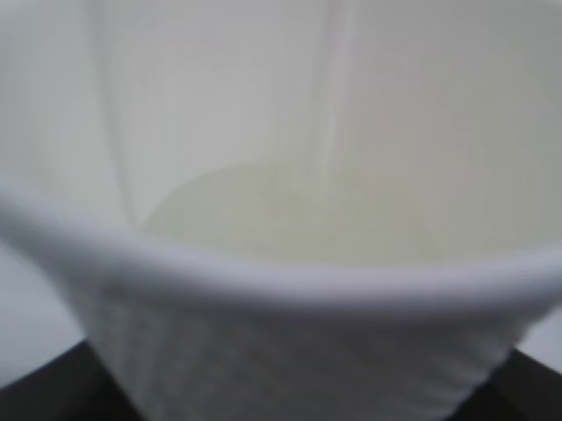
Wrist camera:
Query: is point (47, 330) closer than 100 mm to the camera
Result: no
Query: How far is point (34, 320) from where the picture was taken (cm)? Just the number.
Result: 21.1
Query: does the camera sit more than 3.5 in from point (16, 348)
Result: yes
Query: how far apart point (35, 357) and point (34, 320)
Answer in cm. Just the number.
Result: 2.1
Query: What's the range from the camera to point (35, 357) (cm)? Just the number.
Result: 19.6
